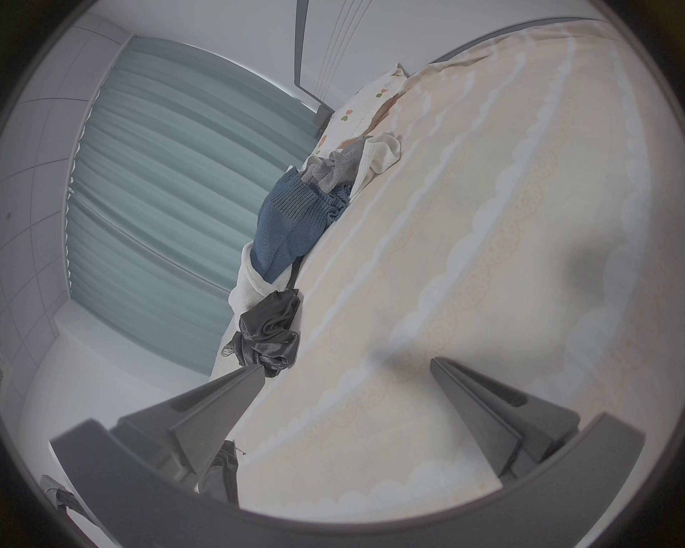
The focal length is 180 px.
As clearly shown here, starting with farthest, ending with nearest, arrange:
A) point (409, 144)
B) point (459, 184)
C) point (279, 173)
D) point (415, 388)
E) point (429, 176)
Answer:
1. point (279, 173)
2. point (409, 144)
3. point (429, 176)
4. point (459, 184)
5. point (415, 388)

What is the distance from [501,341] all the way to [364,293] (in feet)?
0.36

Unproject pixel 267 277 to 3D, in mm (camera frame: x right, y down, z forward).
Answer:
(-134, 4, 320)

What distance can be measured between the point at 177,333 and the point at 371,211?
254.3cm

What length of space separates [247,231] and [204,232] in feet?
1.27

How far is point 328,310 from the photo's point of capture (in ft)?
0.64

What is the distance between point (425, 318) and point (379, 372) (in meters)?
0.04

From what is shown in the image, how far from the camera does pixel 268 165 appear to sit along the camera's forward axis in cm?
124.1

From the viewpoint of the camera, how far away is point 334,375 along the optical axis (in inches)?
5.51

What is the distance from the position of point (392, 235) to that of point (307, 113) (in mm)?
1569

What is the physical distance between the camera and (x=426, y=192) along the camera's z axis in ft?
0.49

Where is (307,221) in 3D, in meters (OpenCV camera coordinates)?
(-0.061, -0.095, 0.318)

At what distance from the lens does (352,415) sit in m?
0.11

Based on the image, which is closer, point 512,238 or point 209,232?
point 512,238

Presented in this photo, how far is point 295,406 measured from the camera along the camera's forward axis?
0.522 ft

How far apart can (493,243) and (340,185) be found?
0.26 metres

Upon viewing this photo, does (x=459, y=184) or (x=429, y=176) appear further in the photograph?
(x=429, y=176)

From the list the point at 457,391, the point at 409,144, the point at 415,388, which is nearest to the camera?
the point at 457,391

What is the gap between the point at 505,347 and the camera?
0.193 ft

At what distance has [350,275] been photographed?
0.19m

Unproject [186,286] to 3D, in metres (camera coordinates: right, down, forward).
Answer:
(-1.523, 0.118, 1.482)

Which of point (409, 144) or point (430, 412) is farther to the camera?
point (409, 144)

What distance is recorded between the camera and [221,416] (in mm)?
52
